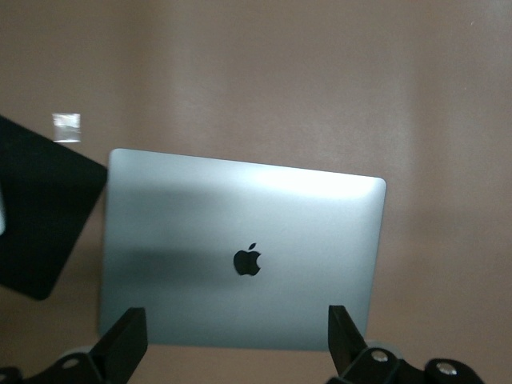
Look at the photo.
| the silver-grey laptop @ (235, 252) width, estimated (meters) | 0.209 |
| the silver-grey laptop @ (235, 252) length (meters) | 0.303 |
